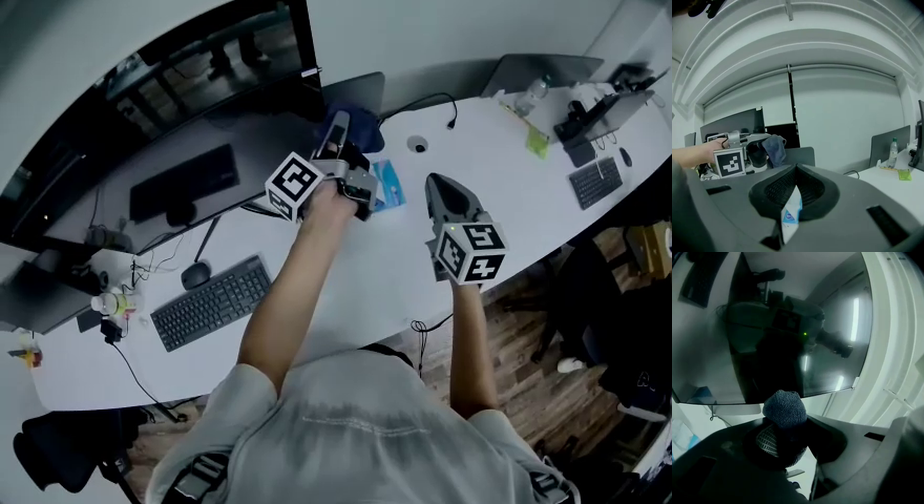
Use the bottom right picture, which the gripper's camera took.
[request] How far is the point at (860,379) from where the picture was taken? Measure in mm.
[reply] Approximately 576 millimetres.
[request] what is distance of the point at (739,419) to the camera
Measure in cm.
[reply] 54.6 centimetres from the camera.
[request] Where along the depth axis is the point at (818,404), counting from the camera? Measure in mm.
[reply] Somewhere near 854 millimetres.
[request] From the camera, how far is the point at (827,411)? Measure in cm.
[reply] Maybe 98.0 centimetres.
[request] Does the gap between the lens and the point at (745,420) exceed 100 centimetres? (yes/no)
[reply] No
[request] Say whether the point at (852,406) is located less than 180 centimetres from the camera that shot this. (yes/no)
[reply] Yes
